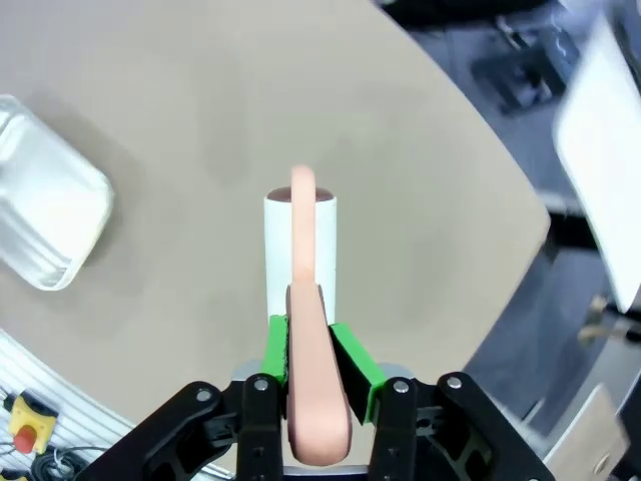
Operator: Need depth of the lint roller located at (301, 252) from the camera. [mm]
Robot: 175 mm
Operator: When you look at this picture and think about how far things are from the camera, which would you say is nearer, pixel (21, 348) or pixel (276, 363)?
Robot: Pixel (276, 363)
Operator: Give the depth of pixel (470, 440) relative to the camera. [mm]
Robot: 89 mm
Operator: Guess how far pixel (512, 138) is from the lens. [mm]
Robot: 1459 mm
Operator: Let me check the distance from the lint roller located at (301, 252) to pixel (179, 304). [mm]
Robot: 248 mm
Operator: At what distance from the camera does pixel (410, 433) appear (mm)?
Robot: 84 mm
